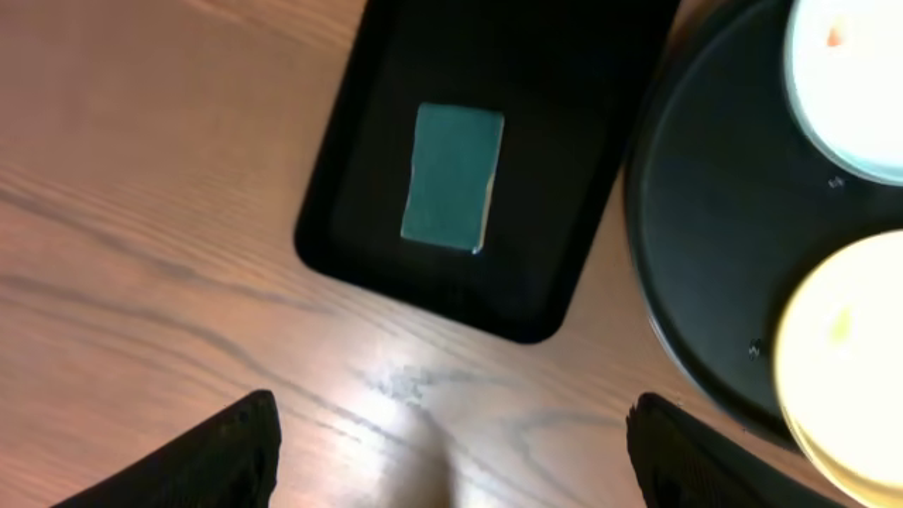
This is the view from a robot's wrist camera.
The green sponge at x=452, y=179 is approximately 5.8 centimetres in width.
